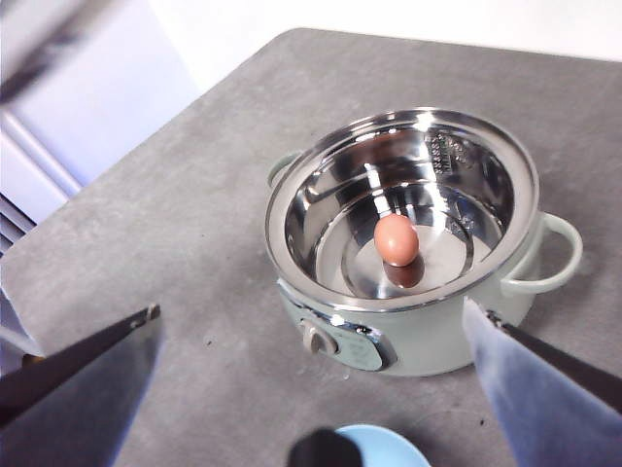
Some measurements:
Query: does the brown egg at 397,238 fall within 400 mm of gripper tips
Answer yes or no.
Result: Yes
